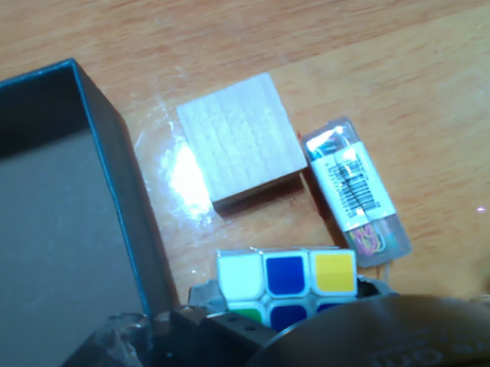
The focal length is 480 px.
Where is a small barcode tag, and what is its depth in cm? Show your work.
Pixel: (356, 195)
Endpoints: (336, 152), (369, 222)
Size in the image = √((369 − 336)² + (222 − 152)²) = 77 px
Real size ≈ 3.5 cm
Depth = focal length × real size ÷ size in the image = 480 × 3.5 ÷ 77 = 21.8 cm
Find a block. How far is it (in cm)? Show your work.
Pixel: (239, 132)
Endpoints: (222, 89), (261, 188)
Size in the image = √((261 − 222)² + (188 − 89)²) = 106 px
Real size ≈ 5.1 cm
Depth = focal length × real size ÷ size in the image = 480 × 5.1 ÷ 106 = 23.1 cm
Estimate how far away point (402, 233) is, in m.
0.214
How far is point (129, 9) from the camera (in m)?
0.290
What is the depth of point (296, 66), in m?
0.279
